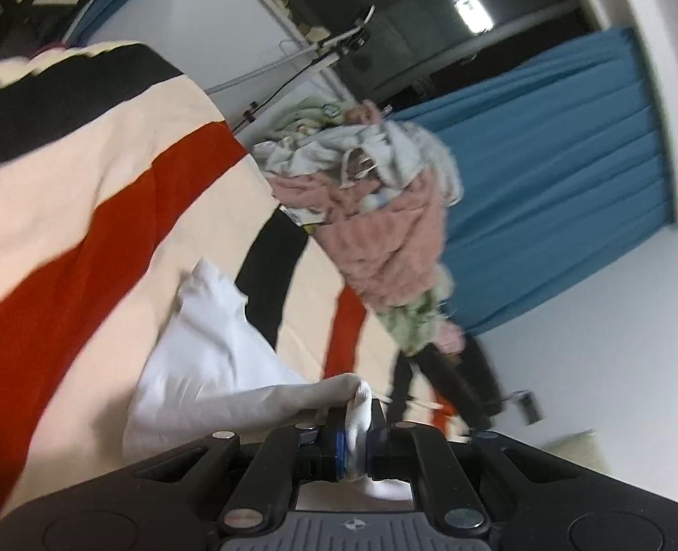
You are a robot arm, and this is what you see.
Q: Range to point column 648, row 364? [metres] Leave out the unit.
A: 1.36
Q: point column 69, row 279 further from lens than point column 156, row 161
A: No
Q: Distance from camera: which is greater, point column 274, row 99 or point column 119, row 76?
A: point column 274, row 99
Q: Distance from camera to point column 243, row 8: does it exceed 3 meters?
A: No
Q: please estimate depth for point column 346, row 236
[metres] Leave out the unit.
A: 1.23
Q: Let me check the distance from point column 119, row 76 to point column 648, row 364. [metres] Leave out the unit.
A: 2.19
